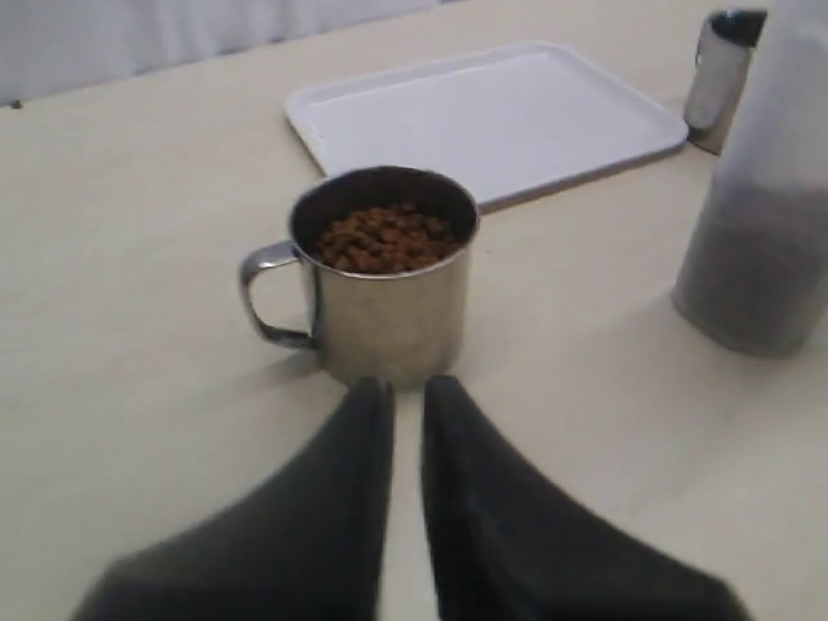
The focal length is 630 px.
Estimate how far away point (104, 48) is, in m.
0.52
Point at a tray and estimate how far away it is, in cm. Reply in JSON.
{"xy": [519, 119], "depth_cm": 47.8}
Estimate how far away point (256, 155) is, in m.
0.45
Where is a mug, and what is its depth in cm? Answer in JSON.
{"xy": [390, 326], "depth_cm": 26.2}
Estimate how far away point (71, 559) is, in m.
0.24
